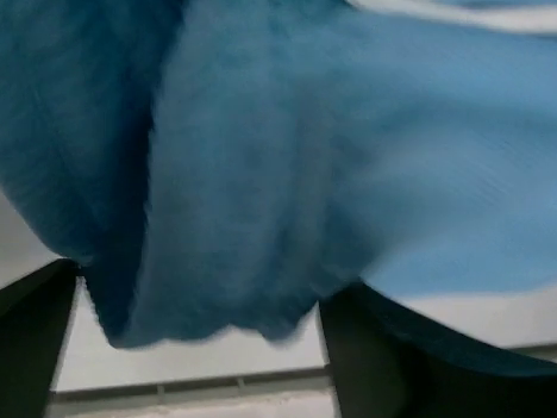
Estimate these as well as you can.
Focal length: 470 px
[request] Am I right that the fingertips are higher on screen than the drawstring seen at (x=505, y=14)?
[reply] No.
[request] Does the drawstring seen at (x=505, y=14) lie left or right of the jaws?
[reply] Right.
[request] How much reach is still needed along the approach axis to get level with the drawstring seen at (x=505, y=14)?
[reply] 3.0cm.
